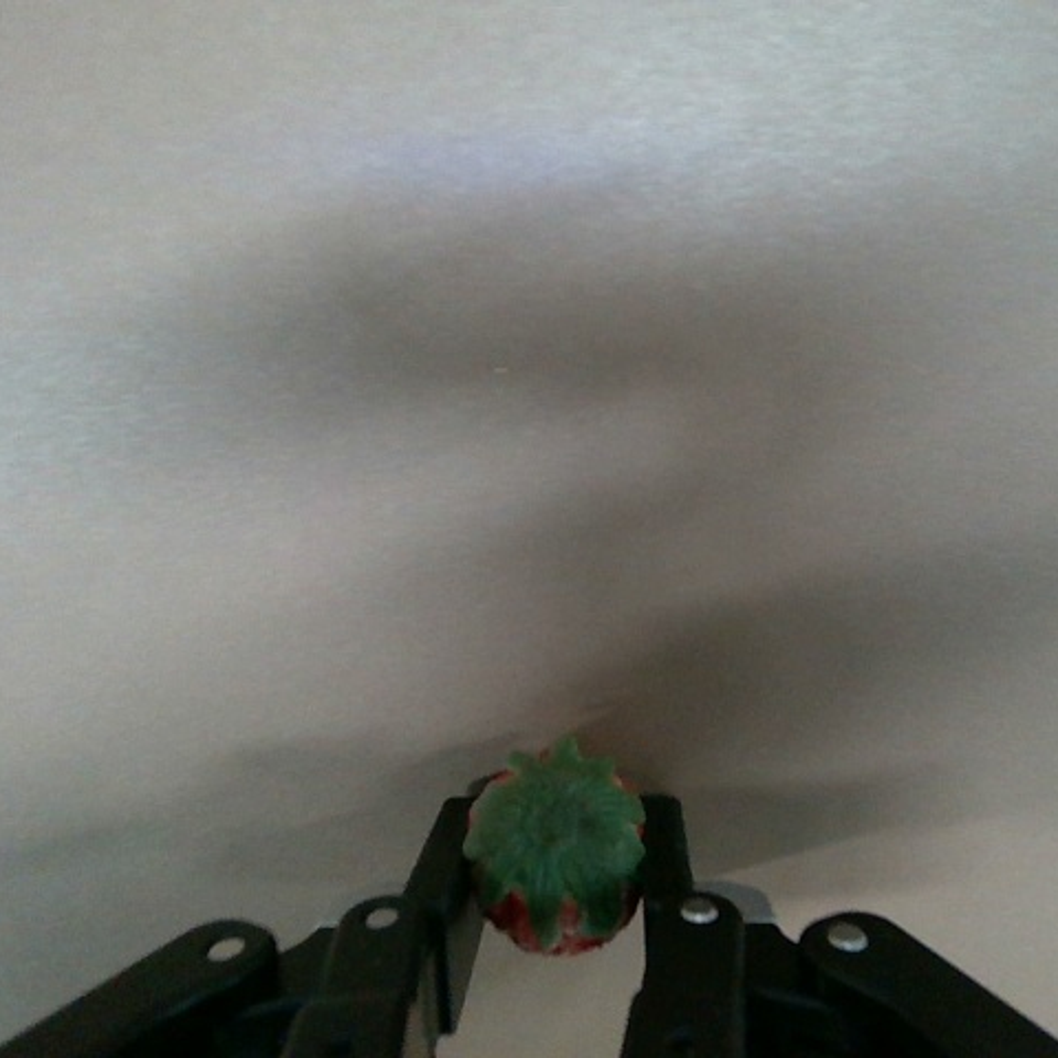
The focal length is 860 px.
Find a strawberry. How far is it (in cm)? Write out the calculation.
Pixel: (552, 847)
Endpoints: (531, 757), (589, 949)
Size in the image = √((589 − 531)² + (949 − 757)²) = 201 px
Actual size ≈ 3.1 cm
Depth = focal length × actual size / size in the image = 860 × 3.1 / 201 = 13.3 cm
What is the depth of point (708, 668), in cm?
14.5
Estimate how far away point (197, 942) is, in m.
0.11
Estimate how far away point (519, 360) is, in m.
0.13
